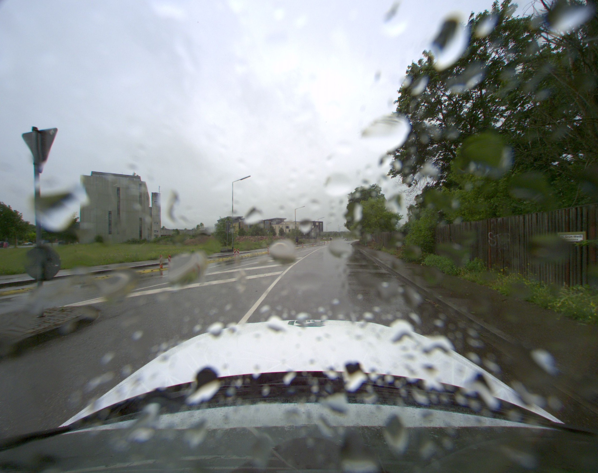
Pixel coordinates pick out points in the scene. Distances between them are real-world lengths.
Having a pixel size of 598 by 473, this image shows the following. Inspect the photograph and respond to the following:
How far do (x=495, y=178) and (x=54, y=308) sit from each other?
1464 cm

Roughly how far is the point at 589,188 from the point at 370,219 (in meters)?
33.7

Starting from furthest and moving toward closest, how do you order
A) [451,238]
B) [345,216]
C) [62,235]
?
[62,235]
[345,216]
[451,238]

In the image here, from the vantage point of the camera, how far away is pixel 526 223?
601 cm

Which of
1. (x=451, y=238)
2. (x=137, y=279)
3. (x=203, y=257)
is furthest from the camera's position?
(x=203, y=257)

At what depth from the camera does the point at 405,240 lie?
40.7 feet

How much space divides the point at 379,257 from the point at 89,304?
1474cm

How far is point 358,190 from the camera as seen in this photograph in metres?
49.2

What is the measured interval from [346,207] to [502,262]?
178ft

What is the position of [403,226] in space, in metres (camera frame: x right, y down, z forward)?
(7.34, -0.64, 16.41)

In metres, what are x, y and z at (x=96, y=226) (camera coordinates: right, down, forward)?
(-70.95, -2.81, 76.71)

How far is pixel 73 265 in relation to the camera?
1246 centimetres

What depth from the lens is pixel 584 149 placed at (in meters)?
5.05

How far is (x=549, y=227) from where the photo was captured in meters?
5.35

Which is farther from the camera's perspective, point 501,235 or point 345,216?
point 345,216

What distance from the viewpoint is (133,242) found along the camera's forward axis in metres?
78.4

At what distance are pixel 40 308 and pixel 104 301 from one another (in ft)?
3.68

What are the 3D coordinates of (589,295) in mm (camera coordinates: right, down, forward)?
(5073, 1062, 3970)

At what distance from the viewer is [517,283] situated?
5.68 m

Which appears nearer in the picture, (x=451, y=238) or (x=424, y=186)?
(x=451, y=238)

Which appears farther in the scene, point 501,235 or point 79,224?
point 79,224

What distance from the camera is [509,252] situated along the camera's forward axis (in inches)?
261

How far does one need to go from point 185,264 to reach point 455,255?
1426 centimetres
